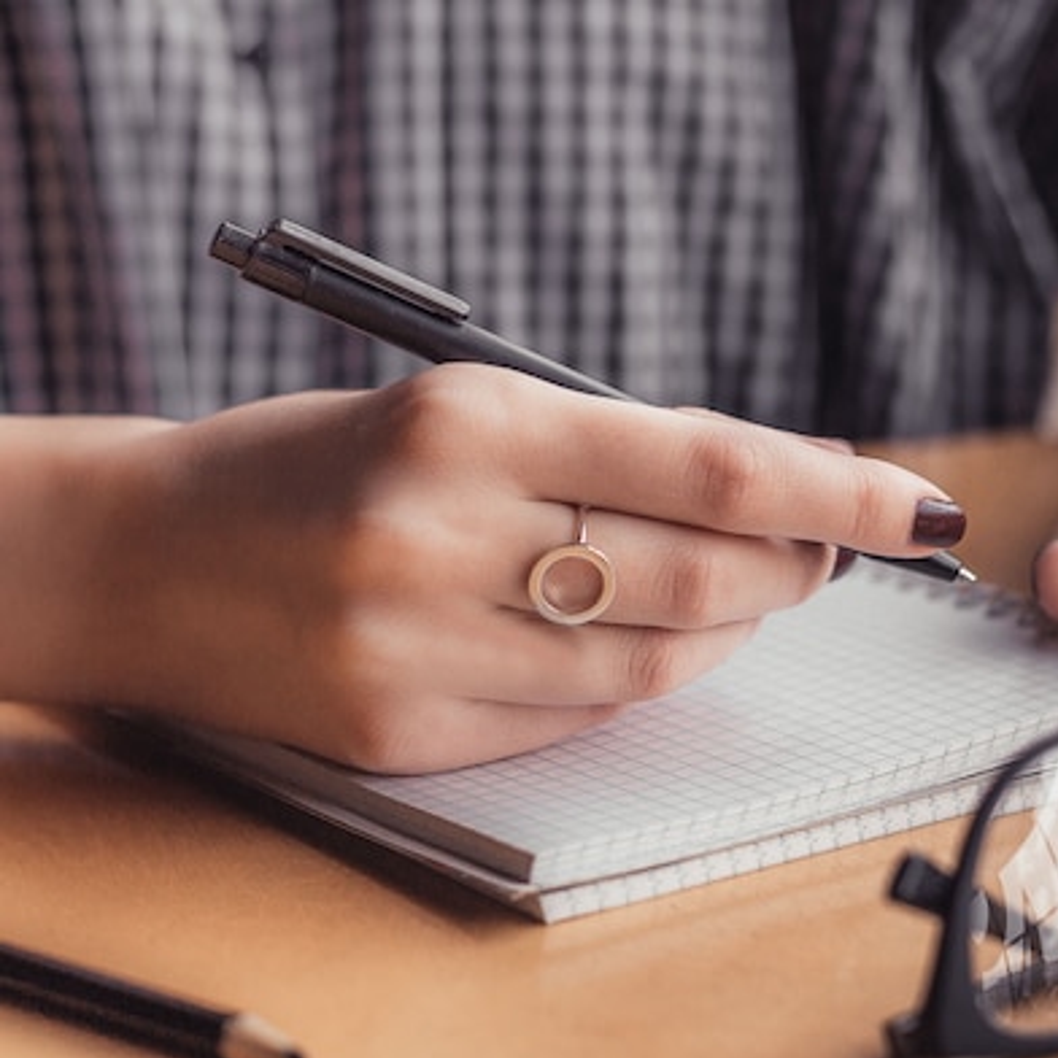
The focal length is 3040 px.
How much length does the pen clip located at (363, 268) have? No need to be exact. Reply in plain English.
4 cm.
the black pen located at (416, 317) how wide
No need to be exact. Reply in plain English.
The black pen located at (416, 317): about 1 cm.
